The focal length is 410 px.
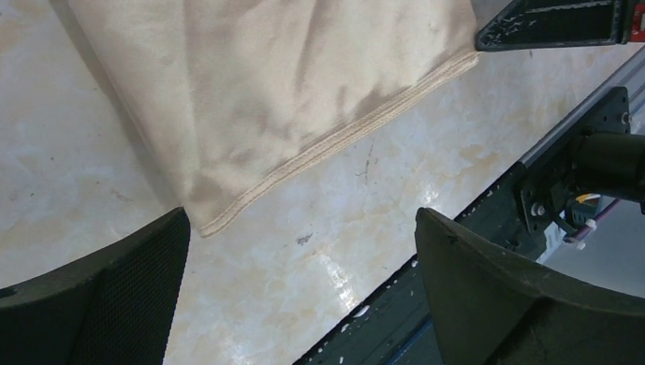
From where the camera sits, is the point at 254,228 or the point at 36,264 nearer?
the point at 36,264

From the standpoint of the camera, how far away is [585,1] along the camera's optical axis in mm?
250

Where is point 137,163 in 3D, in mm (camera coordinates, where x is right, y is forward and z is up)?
(-93, 199, 10)

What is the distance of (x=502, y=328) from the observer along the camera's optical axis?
87 millimetres

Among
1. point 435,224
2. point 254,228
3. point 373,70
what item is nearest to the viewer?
point 435,224

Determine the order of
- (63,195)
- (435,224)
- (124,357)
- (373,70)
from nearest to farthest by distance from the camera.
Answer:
(124,357)
(435,224)
(63,195)
(373,70)

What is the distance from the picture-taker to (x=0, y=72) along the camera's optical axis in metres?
0.159

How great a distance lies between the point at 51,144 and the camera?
17.6 cm

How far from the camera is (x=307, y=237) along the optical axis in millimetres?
269

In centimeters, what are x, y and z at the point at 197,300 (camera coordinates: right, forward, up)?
(-7.3, 23.5, -6.9)

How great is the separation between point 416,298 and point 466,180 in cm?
10.8

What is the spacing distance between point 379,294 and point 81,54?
0.839 feet

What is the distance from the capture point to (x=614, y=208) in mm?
497

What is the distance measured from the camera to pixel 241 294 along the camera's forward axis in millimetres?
250

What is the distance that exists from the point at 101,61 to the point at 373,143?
0.174 m

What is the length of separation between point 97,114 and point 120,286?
0.123 meters

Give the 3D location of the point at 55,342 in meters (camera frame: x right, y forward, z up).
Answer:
(-0.046, 0.068, -0.027)

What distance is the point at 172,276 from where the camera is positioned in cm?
12.7

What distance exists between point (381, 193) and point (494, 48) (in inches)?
5.10

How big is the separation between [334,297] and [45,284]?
0.235m

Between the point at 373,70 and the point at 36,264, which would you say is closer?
the point at 36,264

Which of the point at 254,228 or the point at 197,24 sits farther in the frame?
the point at 254,228

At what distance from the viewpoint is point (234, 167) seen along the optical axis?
22.8cm
